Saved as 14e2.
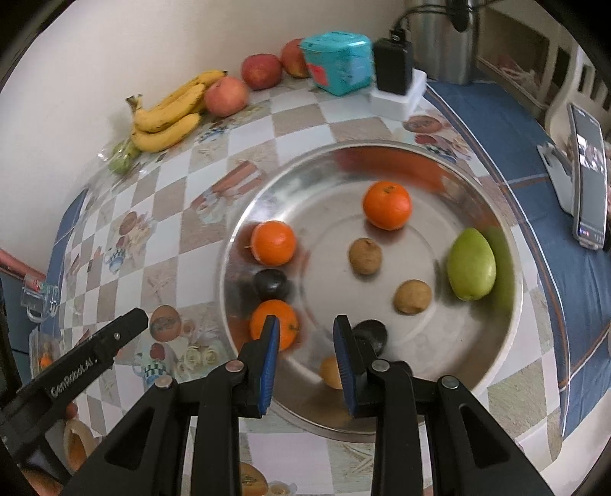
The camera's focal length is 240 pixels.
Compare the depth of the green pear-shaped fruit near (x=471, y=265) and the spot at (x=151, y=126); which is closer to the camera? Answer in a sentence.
For the green pear-shaped fruit near (x=471, y=265) versus the spot at (x=151, y=126), closer to the camera is the green pear-shaped fruit near (x=471, y=265).
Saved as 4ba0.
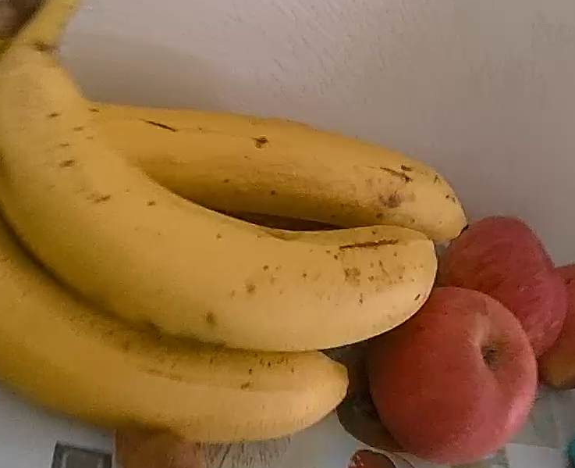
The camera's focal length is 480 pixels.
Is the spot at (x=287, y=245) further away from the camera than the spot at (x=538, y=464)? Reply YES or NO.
NO
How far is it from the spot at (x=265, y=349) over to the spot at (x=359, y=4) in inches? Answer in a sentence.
As the crow flies, the spot at (x=265, y=349) to the spot at (x=359, y=4) is 6.3 inches.
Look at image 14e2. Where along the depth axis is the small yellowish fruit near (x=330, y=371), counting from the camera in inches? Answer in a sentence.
The camera sees the small yellowish fruit near (x=330, y=371) at a depth of 5.7 inches.
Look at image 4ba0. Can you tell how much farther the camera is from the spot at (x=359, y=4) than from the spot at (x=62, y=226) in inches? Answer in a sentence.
The range offset of the spot at (x=359, y=4) beyond the spot at (x=62, y=226) is 3.6 inches.
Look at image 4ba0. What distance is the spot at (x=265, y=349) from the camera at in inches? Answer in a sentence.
Measured from the camera, the spot at (x=265, y=349) is 5.4 inches away.
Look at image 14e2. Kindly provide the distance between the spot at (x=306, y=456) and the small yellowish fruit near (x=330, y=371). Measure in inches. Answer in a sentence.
Taking depth into account, the spot at (x=306, y=456) and the small yellowish fruit near (x=330, y=371) are 3.2 inches apart.
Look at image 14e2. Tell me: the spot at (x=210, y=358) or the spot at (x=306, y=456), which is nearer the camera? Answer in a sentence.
In the comparison between the spot at (x=210, y=358) and the spot at (x=306, y=456), the closer to the camera is the spot at (x=306, y=456).
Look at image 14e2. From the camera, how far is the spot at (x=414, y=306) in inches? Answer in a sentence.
The range from the camera to the spot at (x=414, y=306) is 5.7 inches.
